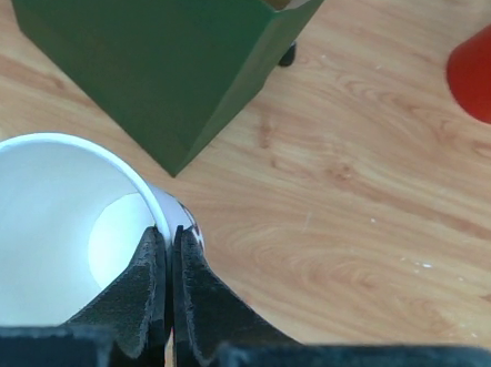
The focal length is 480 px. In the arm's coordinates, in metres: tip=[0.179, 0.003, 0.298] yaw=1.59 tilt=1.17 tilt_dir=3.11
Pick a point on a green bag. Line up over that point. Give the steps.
Green bag: at (168, 0)
Going straight down, the gripper lands at: (128, 290)
Gap right in the picture: about 0.006 m
Gap up in the picture: about 0.137 m
Picture right, in the arm's axes = (cos(yaw), sin(yaw)) = (cos(1.59), sin(1.59)) = (-0.019, 1.000)
Picture up, in the arm's axes = (-sin(yaw), cos(yaw)) = (-1.000, -0.019)
Move = gap right * picture right + gap up * picture up = 0.006 * (-0.019, 1.000) + 0.137 * (-1.000, -0.019) = (-0.137, 0.003) m
Goal = tip + move = (0.179, 0.003) + (-0.137, 0.003) = (0.042, 0.006) m
Length of the move = sqrt((-0.137)^2 + 0.003^2) = 0.137 m
Already lined up (within 0.02 m)? 0.137 >= 0.02, so no
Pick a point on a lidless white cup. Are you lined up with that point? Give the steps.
Lidless white cup: at (43, 212)
Going straight down, the gripper lands at: (128, 290)
Gap right in the picture: about -0.045 m
Gap up in the picture: about 0.015 m
Picture right, in the arm's axes = (cos(yaw), sin(yaw)) = (cos(1.59), sin(1.59)) = (-0.019, 1.000)
Picture up, in the arm's axes = (-sin(yaw), cos(yaw)) = (-1.000, -0.019)
Move = gap right * picture right + gap up * picture up = -0.045 * (-0.019, 1.000) + 0.015 * (-1.000, -0.019) = (-0.014, -0.045) m
Goal = tip + move = (0.179, 0.003) + (-0.014, -0.045) = (0.165, -0.042) m
Length of the move = sqrt((-0.014)^2 + (-0.045)^2) = 0.047 m
Lined up (within 0.02 m)? 0.047 >= 0.02, so no
